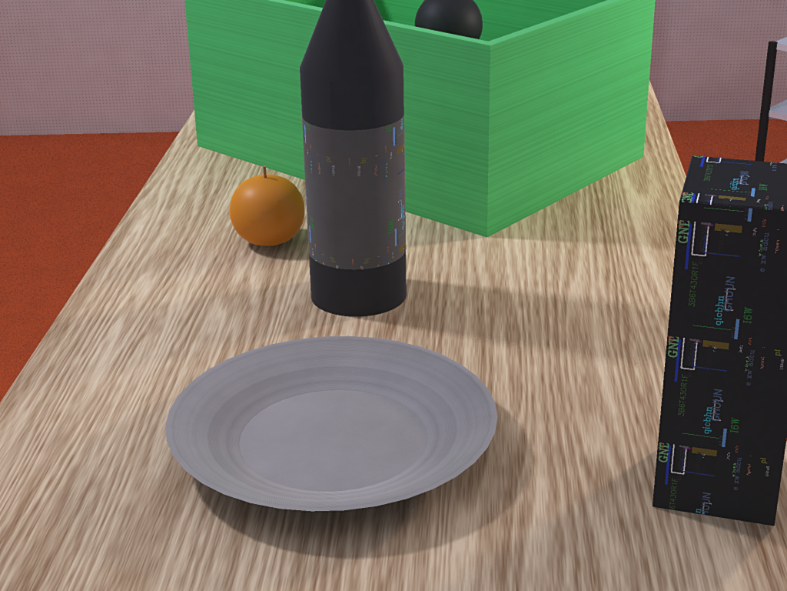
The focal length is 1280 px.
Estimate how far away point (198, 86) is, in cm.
130.9
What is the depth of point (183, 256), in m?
1.093
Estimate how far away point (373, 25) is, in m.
0.909
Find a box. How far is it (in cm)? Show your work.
Position in the image: (726, 345)
Edge pixels: (715, 516), (747, 160)
Size in the image = √((747 - 715)² + (516 - 160)²) = 357 px
Real size ≈ 20.6 cm
Depth = focal length · real size / size in the image = 1280 · 20.6 / 357 = 73.9 cm
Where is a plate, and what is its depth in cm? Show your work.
Position in the image: (331, 423)
Edge pixels: (166, 423), (496, 423)
Size in the image = 496 - 166 = 330 px
Real size ≈ 20.8 cm
Depth = focal length · real size / size in the image = 1280 · 20.8 / 330 = 80.7 cm
